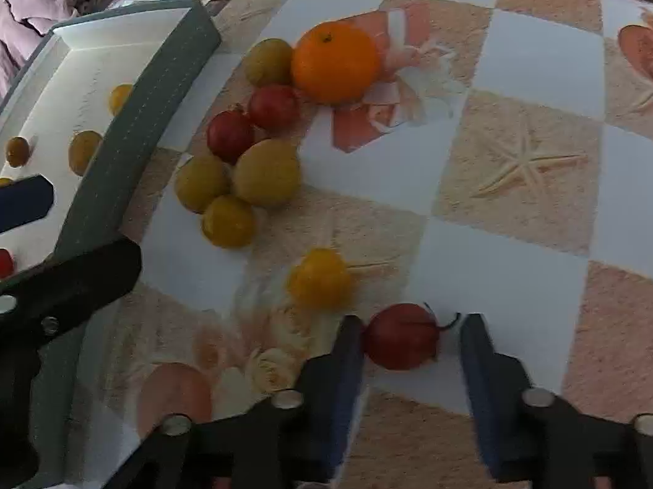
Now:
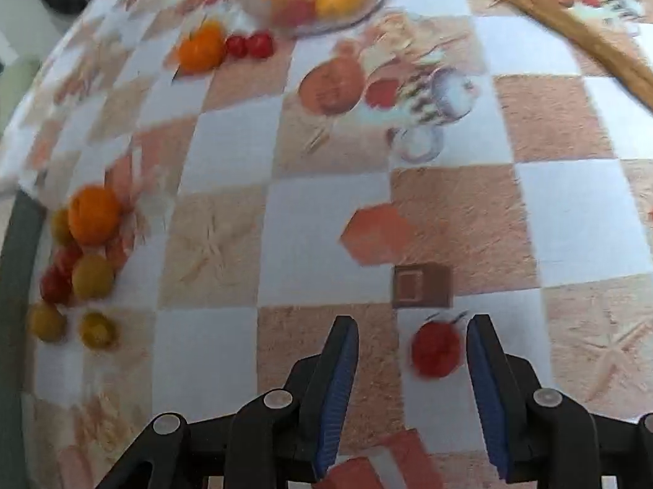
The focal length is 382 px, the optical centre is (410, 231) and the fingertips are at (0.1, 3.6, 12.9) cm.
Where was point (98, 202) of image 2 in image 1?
[356, 49]
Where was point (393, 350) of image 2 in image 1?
out of view
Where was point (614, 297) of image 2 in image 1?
out of view
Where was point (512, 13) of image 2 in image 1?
out of view
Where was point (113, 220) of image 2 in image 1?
[364, 81]
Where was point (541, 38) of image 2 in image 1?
out of view
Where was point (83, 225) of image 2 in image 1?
[324, 70]
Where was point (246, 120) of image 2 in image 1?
[561, 43]
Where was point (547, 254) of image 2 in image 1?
out of view
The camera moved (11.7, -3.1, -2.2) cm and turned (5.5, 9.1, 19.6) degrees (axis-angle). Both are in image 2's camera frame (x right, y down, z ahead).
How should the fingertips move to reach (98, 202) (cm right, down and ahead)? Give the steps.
Match in image 1: (356, 49)
Lens distortion: too large to triangulate
Depth ≈ 16.8 cm
Right of the camera ≈ -18.3 cm
Down from the camera ≈ -1.7 cm
From the fingertips = (right, down, depth) − fingertips = (-18.3, -1.7, 16.8) − (0.1, 3.6, 12.9) = (-18.4, -5.3, 3.9) cm
Between the fingers? no
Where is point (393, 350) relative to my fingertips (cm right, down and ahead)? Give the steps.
Match in image 1: out of view, so can't triangulate
Depth ≈ 15.4 cm
Right of the camera ≈ -0.7 cm
Down from the camera ≈ 5.0 cm
From the fingertips = (right, down, depth) − fingertips = (-0.7, 5.0, 15.4) − (0.1, 3.6, 12.9) = (-0.8, 1.4, 2.5) cm
Between the fingers? no
